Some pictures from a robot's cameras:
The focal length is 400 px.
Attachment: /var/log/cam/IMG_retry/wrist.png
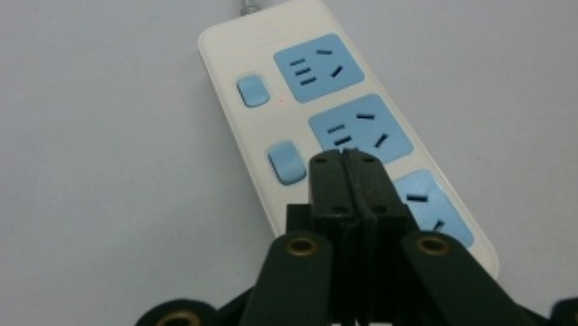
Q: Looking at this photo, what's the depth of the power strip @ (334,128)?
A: 6.7 in
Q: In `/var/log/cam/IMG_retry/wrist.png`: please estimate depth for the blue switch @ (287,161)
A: 6.4 in
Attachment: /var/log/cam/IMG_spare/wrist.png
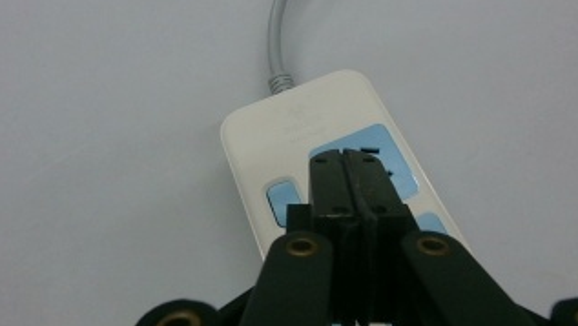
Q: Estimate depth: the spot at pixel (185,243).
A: 7.3 in
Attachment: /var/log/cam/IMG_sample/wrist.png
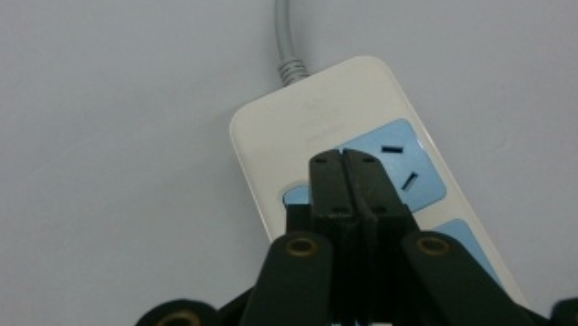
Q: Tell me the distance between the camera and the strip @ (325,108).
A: 6.2 in
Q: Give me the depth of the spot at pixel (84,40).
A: 8.9 in
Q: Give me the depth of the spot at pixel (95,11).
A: 9.1 in
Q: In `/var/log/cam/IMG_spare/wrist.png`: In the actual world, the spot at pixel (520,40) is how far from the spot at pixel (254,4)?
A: 6.2 in
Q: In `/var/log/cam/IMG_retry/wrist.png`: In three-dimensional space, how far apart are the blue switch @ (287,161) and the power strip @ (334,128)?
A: 1.0 in
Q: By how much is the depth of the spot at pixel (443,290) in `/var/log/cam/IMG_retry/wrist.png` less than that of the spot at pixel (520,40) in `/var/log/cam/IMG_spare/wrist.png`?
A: 6.0 in
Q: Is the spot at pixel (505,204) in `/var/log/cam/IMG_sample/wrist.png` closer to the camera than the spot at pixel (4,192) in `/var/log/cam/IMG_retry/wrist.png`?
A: Yes
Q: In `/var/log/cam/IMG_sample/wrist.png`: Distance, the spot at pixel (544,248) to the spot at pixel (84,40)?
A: 9.9 in
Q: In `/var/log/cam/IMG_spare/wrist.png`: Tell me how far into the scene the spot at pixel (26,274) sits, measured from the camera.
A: 7.5 in
